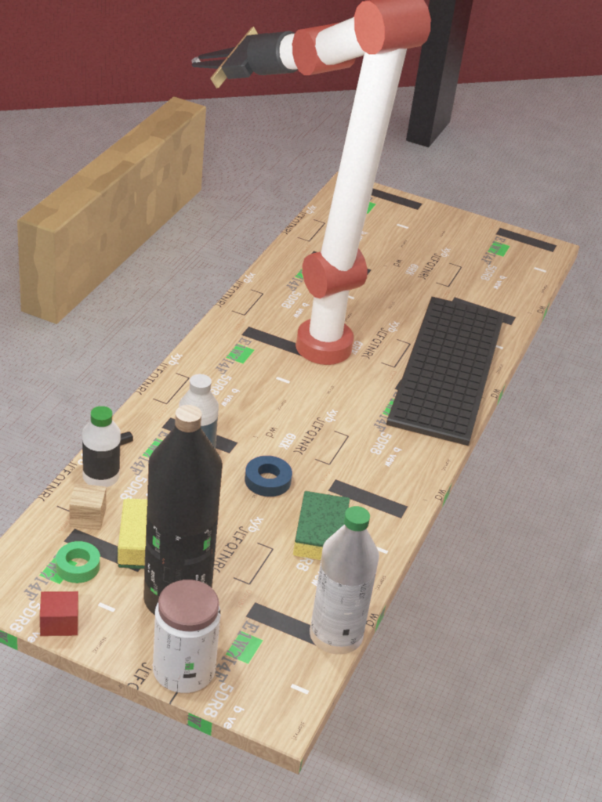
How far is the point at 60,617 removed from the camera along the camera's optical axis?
160.9 centimetres

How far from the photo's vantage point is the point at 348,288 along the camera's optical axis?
2.044 metres

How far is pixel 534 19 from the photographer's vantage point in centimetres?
437.0

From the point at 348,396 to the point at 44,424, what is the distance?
1044 millimetres

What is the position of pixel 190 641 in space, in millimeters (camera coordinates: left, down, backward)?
(128, 279, -1518)

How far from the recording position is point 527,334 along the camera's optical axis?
2238 mm

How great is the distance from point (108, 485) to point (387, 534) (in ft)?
1.305

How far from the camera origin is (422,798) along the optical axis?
7.344ft

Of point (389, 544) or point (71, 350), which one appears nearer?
point (389, 544)

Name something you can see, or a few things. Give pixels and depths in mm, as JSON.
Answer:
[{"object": "bottle", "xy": [101, 449], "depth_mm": 1797}]

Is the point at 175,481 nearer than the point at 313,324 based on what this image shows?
Yes

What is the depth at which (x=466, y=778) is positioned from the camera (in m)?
2.278

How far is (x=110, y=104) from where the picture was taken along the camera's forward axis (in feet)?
13.349

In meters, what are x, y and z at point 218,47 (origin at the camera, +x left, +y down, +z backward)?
(0.256, -1.097, -4.064)

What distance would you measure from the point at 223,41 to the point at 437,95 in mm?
688

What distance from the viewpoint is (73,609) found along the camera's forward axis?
1.618m

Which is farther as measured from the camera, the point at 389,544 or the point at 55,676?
the point at 55,676

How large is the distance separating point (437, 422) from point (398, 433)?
0.062m
